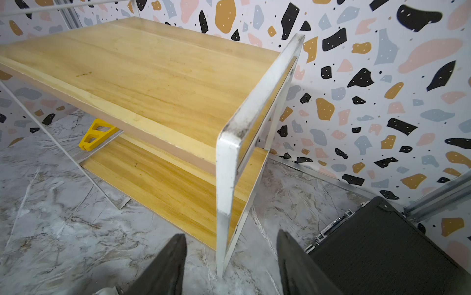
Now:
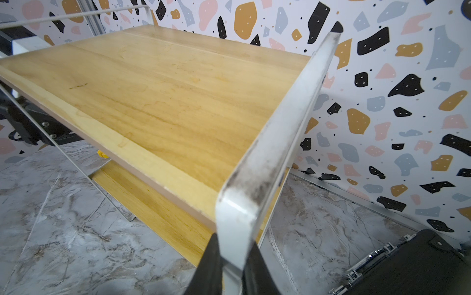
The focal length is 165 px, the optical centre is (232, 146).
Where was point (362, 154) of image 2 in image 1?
[329, 138]
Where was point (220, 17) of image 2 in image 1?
[201, 11]
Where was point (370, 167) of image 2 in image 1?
[336, 149]
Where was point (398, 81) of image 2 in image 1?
[354, 73]
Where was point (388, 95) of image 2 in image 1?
[348, 86]
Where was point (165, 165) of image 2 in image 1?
[170, 131]
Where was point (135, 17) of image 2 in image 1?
[113, 6]
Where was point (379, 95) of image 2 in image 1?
[340, 86]
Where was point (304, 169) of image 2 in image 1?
[282, 155]
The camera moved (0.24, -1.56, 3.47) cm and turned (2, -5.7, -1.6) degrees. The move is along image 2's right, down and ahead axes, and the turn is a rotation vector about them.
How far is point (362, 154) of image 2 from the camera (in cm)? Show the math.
Match in image 1: (329, 138)
Lens distortion: small
Corrected for the turn = (329, 138) rotated by (-2, 5.7, 1.6) degrees = (353, 147)
Parallax in x = 353 − 362 = -9 px, too small to triangulate
Estimated depth ≈ 39.7 cm
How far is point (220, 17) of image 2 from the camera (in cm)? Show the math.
Match in image 1: (201, 11)
Lens distortion: small, but non-square pixels can throw off triangulation
Estimated depth ≈ 38.4 cm
